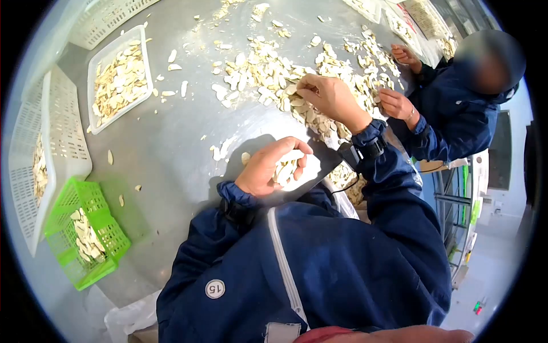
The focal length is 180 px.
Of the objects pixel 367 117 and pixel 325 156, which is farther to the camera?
pixel 325 156

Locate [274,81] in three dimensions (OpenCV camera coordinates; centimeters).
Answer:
(1.2, -19.0, 36.4)

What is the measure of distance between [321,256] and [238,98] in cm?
33.2

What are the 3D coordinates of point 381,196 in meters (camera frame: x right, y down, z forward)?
(0.224, 0.063, 0.295)

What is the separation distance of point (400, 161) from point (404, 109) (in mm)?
231

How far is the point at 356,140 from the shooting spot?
11.79 inches

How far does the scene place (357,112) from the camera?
11.22 inches

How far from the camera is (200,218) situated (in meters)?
0.294

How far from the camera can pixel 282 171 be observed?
30.5 centimetres

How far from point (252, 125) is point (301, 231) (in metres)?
0.240

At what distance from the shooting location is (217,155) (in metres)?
0.349

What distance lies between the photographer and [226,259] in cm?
22.8

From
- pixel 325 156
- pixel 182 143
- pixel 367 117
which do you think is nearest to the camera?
pixel 367 117

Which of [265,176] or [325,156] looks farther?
[325,156]

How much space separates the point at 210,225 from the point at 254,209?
8.7 centimetres

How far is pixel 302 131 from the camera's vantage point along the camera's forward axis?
38.9 cm

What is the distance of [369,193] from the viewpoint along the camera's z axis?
33.0 centimetres

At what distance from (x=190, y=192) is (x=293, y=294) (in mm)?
281

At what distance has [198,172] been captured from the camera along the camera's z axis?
346mm

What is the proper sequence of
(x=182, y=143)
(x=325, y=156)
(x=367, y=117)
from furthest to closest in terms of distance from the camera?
(x=325, y=156), (x=182, y=143), (x=367, y=117)

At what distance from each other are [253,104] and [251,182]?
17.2 centimetres

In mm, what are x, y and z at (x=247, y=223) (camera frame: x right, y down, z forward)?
(-40, 106, 312)
